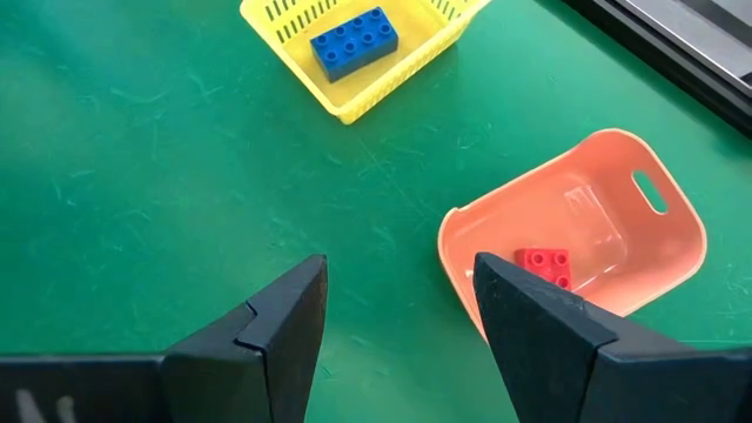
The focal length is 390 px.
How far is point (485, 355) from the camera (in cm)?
28.4
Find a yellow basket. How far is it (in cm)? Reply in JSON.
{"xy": [288, 21], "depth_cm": 30.2}
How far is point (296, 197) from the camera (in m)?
0.30
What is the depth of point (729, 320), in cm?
28.7
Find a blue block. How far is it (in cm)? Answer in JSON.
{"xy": [361, 40], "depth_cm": 29.8}
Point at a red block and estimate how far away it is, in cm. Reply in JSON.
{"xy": [544, 262], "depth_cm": 27.0}
